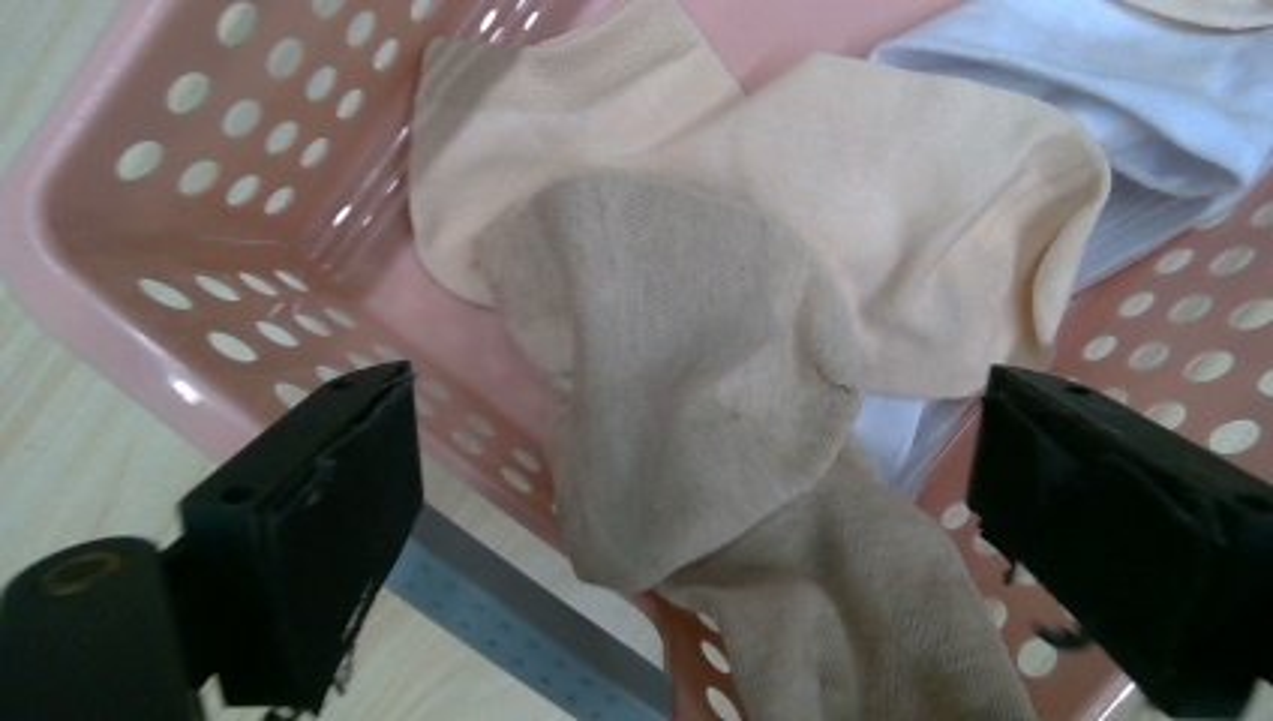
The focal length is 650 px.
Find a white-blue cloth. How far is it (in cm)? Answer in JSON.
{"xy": [1163, 82], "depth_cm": 15.7}
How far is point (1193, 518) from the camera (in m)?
0.06
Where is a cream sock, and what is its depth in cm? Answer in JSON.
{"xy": [929, 175], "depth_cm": 16.4}
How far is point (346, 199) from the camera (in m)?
0.18
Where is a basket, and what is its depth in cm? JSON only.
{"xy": [208, 262], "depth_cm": 14.1}
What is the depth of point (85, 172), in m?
0.11
